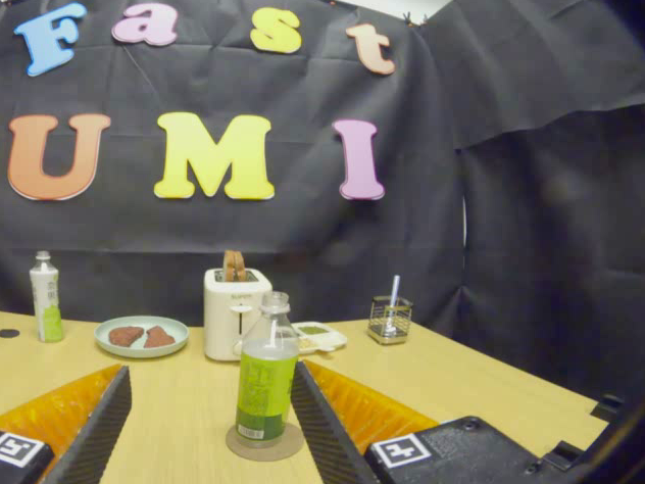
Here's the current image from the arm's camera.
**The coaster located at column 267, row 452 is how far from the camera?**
It's about 0.287 meters away.

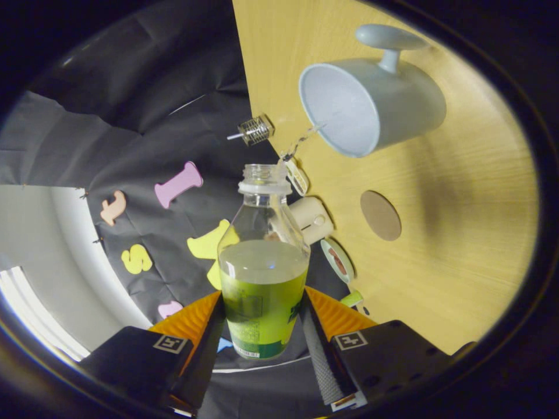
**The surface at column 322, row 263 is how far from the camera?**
It's about 0.799 meters away.

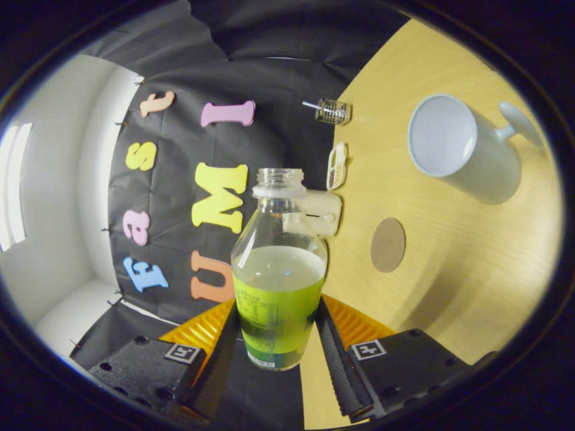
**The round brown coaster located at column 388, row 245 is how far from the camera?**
It's about 0.289 meters away.

